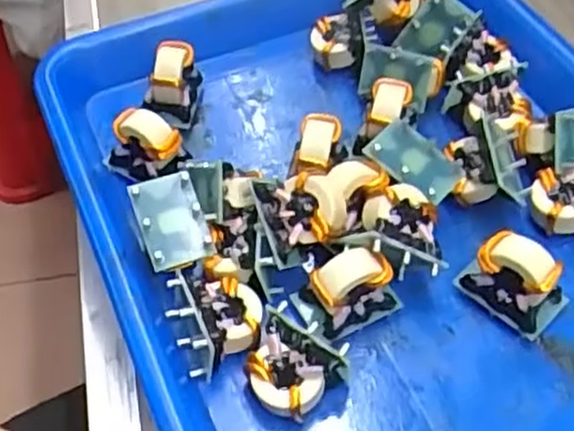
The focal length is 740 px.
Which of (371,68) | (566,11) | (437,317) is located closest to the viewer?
(437,317)

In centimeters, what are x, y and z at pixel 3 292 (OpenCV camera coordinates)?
(-46.4, 12.6, 118.0)

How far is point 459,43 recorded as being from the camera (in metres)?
0.376

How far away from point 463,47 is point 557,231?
0.108 meters

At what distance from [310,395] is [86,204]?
123 millimetres

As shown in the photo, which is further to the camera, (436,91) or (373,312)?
(436,91)

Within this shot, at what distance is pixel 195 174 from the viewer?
32.4 cm

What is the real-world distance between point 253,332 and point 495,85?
0.561 feet

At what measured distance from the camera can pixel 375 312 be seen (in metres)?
0.300

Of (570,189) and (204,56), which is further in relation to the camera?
(204,56)

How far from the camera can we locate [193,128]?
0.373m

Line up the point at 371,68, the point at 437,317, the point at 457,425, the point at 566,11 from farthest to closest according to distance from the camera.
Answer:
the point at 566,11 → the point at 371,68 → the point at 437,317 → the point at 457,425

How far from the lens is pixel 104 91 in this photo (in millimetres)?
387

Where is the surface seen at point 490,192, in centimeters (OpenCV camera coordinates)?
(9.0, -1.0, 33.3)

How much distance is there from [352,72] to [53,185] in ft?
2.974

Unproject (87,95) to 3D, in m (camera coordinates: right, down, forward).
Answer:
(-0.106, -0.064, 0.387)

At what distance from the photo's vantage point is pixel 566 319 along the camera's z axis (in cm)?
30.4

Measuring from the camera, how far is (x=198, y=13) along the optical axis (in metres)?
0.389

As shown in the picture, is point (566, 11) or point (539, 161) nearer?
point (539, 161)

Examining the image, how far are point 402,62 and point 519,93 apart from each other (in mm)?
58

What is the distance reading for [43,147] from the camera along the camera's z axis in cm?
114.9

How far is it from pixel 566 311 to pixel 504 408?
0.167 feet

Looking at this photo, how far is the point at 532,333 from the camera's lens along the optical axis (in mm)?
298
